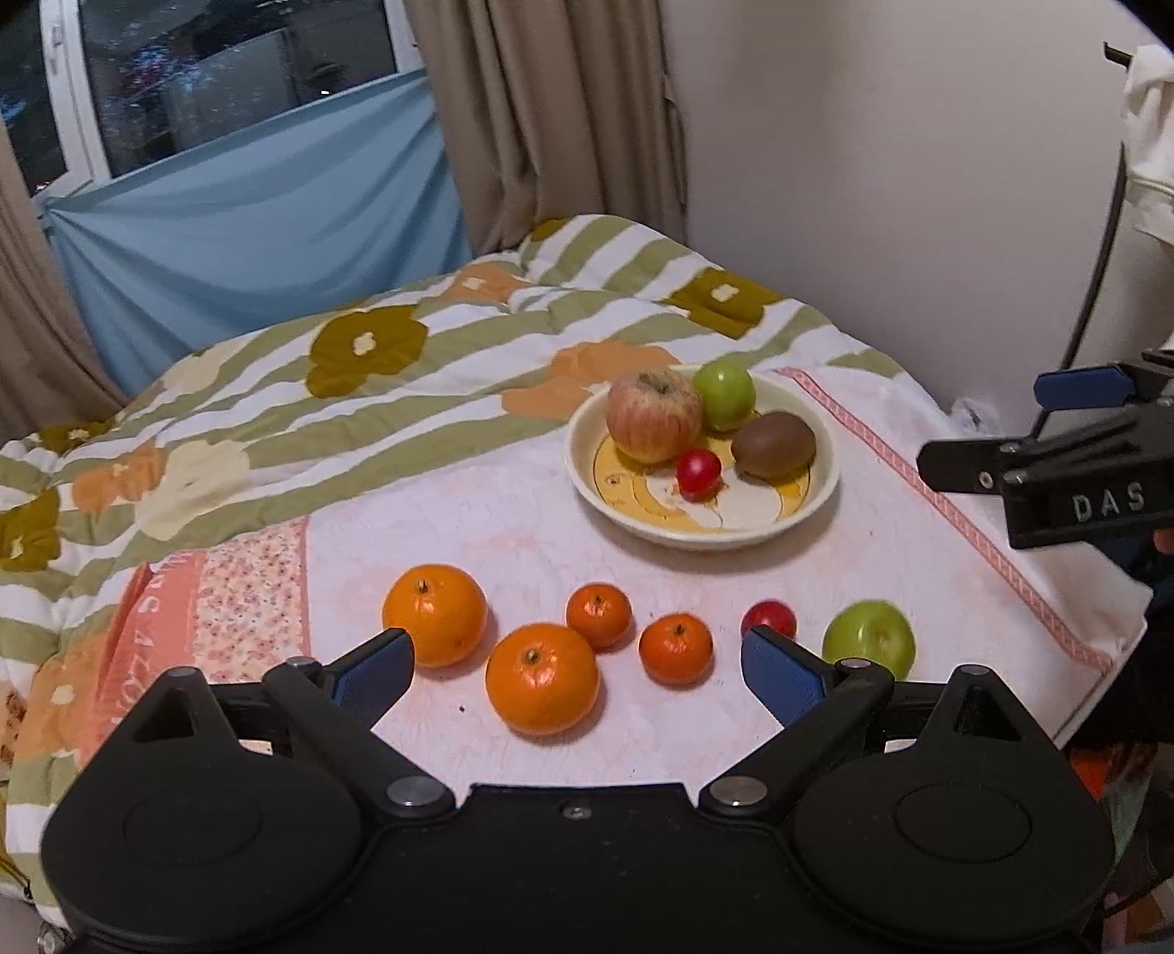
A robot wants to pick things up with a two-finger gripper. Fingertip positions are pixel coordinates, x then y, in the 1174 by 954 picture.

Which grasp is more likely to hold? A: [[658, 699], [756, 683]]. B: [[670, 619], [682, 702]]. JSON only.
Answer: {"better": "B", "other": "slips"}

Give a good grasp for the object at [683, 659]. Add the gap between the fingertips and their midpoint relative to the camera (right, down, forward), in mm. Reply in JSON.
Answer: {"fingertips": [[627, 666], [723, 650]], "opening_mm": 54, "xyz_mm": [54, 81, 288]}

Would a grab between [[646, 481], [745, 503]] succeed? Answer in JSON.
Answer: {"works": true}

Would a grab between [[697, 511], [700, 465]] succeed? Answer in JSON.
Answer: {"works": true}

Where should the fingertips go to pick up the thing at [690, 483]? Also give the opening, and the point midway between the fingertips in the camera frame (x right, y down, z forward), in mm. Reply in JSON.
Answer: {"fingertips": [[663, 476], [734, 495]], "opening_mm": 53, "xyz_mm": [85, -17, 381]}

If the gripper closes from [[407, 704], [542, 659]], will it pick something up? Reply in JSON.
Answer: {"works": false, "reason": "finger_hits_object"}

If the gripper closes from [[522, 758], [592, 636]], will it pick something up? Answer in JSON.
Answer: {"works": true}

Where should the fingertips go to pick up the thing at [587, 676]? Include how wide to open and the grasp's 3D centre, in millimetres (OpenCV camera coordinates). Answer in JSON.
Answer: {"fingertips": [[475, 713], [616, 664]], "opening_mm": 79, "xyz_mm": [-16, 95, 277]}

